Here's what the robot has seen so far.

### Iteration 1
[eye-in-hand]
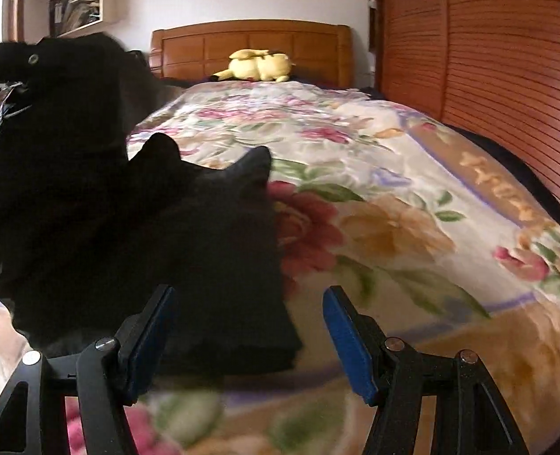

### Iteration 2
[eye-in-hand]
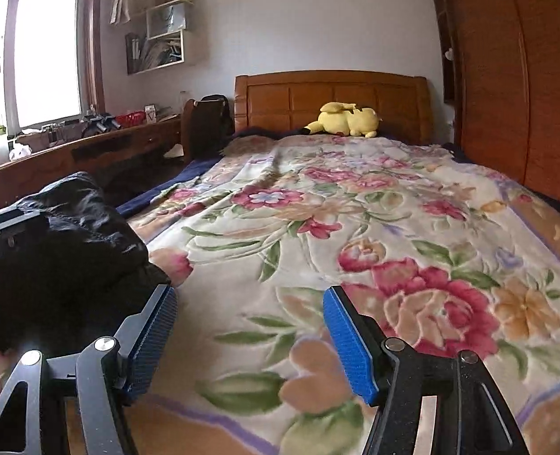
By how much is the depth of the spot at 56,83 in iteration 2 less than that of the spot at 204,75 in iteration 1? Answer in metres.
0.54
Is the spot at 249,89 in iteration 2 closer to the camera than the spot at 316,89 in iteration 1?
Nope
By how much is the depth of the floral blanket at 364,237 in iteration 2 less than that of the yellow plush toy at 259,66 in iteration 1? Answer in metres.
0.94
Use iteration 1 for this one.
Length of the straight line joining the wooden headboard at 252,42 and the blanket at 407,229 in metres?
1.83
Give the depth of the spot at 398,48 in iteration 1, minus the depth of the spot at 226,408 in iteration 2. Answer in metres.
0.91
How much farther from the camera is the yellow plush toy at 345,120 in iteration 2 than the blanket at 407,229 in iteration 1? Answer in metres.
1.20
